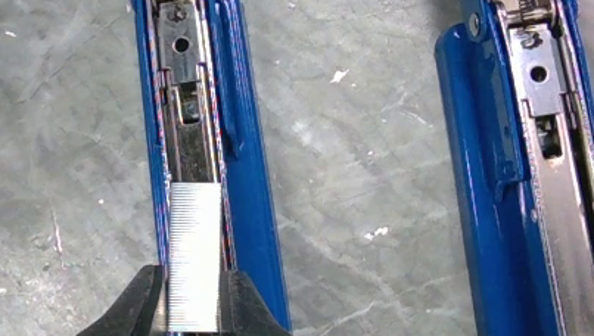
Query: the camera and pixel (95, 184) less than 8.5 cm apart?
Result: no
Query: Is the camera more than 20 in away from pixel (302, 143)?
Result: no
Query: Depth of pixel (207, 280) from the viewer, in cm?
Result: 14.3 cm
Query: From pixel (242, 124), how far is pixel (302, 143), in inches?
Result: 0.8 in
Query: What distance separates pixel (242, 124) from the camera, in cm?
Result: 17.9 cm
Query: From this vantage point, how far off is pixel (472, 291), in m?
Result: 0.184 m
